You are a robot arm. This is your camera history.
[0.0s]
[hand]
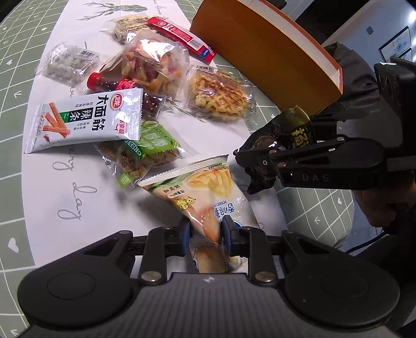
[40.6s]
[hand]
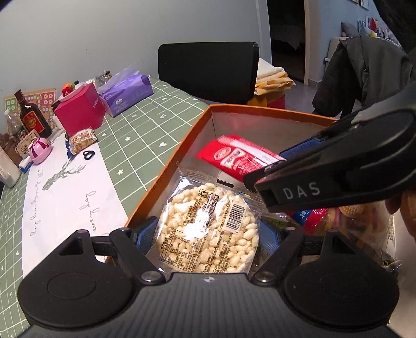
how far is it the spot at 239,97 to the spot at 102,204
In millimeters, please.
418 millimetres.

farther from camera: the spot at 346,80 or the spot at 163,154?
The spot at 346,80.

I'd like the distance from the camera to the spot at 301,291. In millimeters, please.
48 millimetres.

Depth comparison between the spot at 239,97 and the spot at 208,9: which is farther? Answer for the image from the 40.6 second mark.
The spot at 208,9.

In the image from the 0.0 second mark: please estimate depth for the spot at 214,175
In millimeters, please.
162 millimetres.

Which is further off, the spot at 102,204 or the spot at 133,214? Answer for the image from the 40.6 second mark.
The spot at 102,204.

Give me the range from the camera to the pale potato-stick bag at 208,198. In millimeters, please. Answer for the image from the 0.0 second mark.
147 millimetres.

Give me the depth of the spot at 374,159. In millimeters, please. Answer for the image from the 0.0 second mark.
94 millimetres.

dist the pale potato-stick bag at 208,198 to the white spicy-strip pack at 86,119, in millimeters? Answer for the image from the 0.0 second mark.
138 millimetres.

